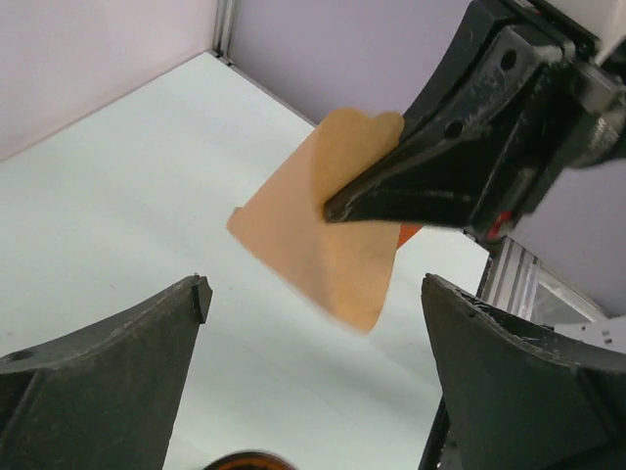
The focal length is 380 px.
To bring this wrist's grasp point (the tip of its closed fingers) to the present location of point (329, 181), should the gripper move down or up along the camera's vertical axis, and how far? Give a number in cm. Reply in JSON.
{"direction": "up", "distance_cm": 4.6}

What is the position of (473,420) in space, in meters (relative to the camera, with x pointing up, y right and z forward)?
(-0.049, 0.043, 0.102)

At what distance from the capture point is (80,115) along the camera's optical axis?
595mm

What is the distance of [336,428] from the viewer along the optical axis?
49.6 centimetres

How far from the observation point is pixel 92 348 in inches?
3.19

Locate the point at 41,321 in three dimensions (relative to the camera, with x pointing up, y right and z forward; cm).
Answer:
(-9.7, -32.0, 44.0)

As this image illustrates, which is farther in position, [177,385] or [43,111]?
[43,111]

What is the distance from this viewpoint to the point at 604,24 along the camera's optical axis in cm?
14.0

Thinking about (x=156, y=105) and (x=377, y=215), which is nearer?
(x=377, y=215)

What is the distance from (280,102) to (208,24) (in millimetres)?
204

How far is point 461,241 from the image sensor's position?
0.753 m

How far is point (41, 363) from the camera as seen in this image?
0.069 meters

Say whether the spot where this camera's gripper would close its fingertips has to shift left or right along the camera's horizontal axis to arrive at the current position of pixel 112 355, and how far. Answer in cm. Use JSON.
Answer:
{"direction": "left", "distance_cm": 4.4}

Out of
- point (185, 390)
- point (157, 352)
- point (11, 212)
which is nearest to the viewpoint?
point (157, 352)

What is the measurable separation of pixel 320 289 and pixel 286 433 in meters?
0.344

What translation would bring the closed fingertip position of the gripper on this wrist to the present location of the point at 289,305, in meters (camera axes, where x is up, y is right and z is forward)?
(-0.080, -0.038, 0.411)

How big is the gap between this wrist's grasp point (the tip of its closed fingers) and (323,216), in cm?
6.4

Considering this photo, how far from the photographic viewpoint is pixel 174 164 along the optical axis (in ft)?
2.013

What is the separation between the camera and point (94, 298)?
47.2 cm

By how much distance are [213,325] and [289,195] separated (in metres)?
0.361

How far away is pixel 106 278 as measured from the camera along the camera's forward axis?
0.489 m

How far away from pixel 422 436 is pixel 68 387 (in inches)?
21.95

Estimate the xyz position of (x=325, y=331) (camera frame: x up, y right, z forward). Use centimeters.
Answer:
(-13.6, 1.3, 55.8)

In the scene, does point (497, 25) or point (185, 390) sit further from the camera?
point (185, 390)

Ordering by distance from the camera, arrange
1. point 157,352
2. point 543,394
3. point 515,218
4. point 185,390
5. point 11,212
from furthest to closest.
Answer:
1. point 11,212
2. point 185,390
3. point 515,218
4. point 157,352
5. point 543,394

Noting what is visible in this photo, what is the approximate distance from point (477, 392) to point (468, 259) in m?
0.680

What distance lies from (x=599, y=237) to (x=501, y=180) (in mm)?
680
